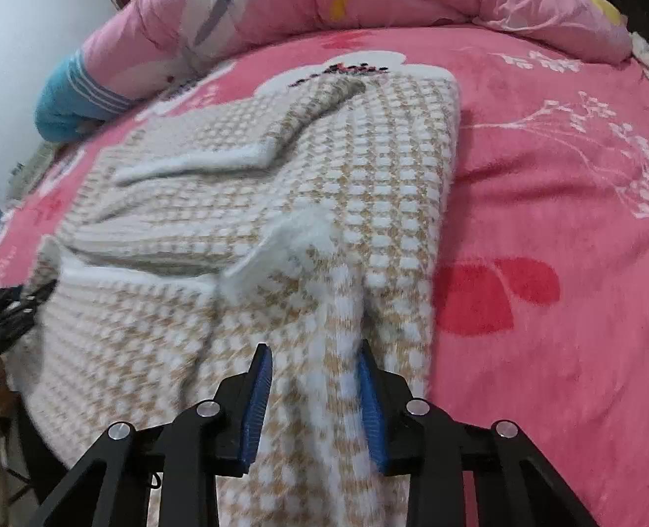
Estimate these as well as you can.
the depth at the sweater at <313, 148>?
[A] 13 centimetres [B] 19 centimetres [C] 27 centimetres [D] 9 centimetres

[B] 19 centimetres

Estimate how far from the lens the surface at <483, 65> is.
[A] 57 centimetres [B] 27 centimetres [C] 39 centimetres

[B] 27 centimetres

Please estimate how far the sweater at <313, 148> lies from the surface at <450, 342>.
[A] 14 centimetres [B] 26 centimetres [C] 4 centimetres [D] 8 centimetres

[A] 14 centimetres

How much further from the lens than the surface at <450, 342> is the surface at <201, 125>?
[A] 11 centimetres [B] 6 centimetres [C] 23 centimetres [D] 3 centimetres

[A] 11 centimetres

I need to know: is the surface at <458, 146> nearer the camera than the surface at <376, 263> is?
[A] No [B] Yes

[A] No

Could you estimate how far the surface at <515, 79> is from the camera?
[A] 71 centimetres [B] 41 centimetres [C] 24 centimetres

[C] 24 centimetres

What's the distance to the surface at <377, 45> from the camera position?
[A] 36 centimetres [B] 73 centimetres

[A] 36 centimetres

